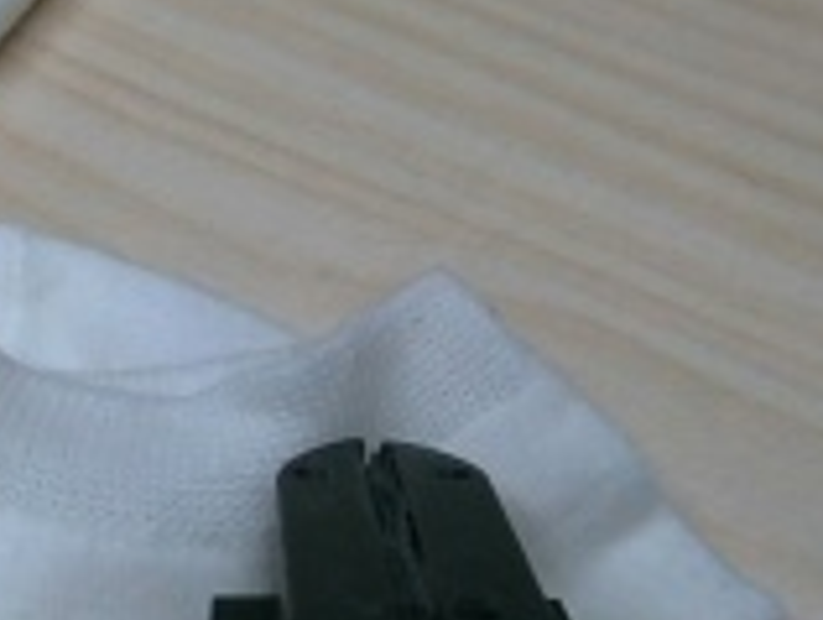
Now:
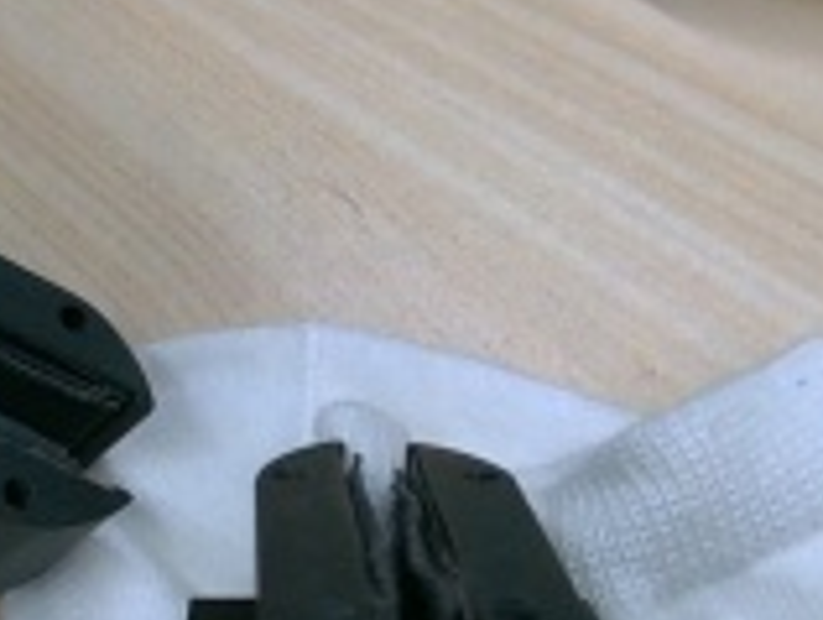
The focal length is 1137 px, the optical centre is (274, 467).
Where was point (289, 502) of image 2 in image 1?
on the gripper
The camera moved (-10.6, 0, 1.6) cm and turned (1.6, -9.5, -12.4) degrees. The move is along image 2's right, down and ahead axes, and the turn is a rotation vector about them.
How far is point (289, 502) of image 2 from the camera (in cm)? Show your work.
Match in image 1: it moves with the camera, so can't triangulate
Depth ~ 8.7 cm
